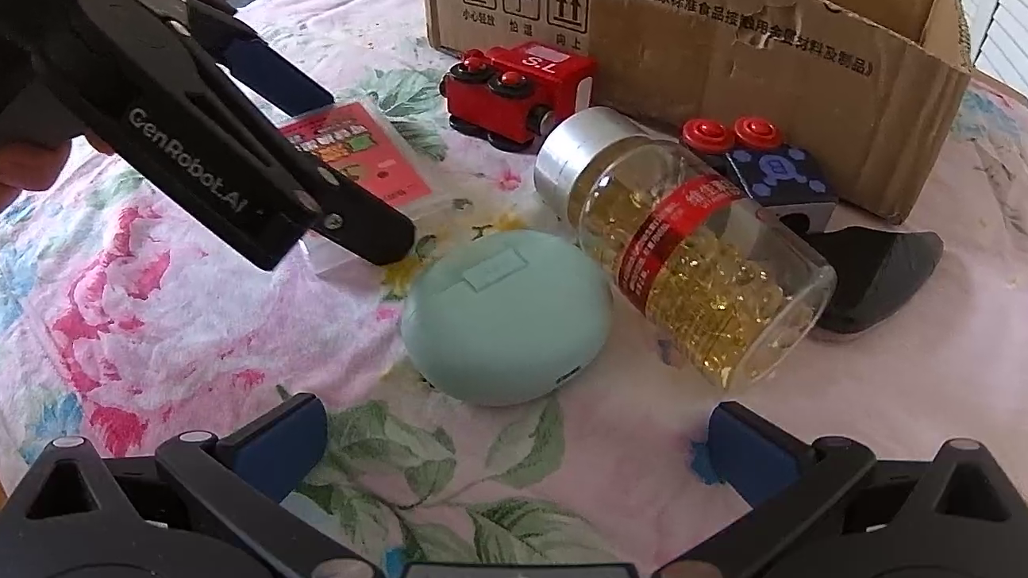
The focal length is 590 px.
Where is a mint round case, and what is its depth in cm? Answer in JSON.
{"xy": [507, 322], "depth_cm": 15.0}
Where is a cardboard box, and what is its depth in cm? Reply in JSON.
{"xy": [737, 56], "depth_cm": 20.4}
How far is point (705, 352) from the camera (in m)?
0.144
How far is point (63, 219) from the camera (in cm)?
20.6
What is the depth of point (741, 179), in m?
0.186
